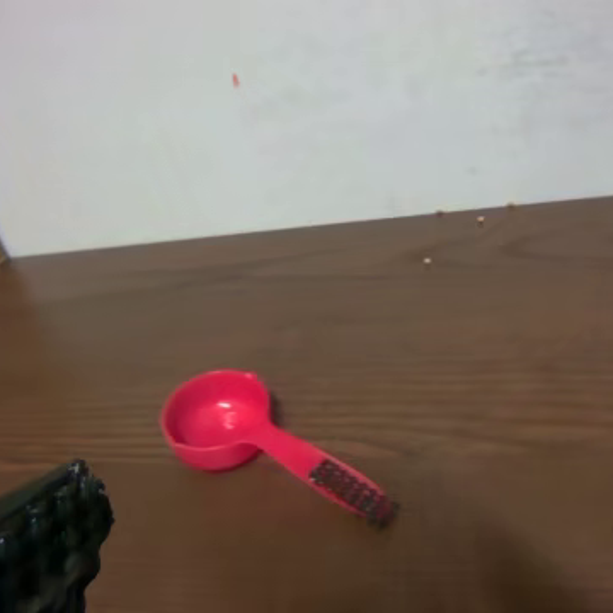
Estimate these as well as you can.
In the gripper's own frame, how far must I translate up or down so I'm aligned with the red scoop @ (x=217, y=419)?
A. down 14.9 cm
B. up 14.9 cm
A
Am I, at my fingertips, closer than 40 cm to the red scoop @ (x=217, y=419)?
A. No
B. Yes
B
